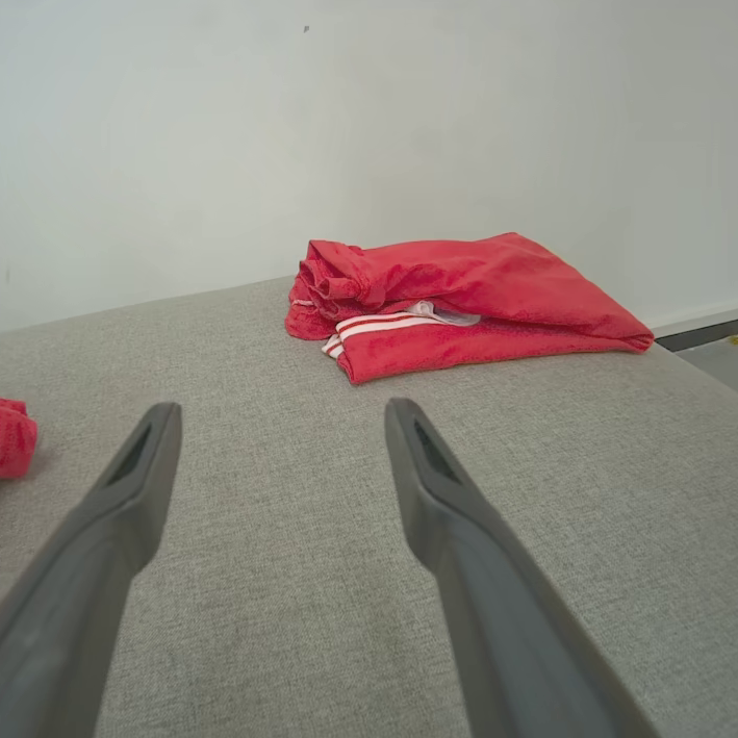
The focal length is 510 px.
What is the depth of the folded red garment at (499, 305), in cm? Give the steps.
True size ≈ 21.9 cm
Edge pixels: (287, 314), (617, 301)
Size in pixels = √((617 - 287)² + (314 - 301)²) = 330 px
Depth = focal length × true size / size in pixels = 510 × 21.9 / 330 = 33.8 cm
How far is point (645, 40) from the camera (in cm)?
59.9
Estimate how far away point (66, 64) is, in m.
0.50
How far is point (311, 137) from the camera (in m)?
0.58
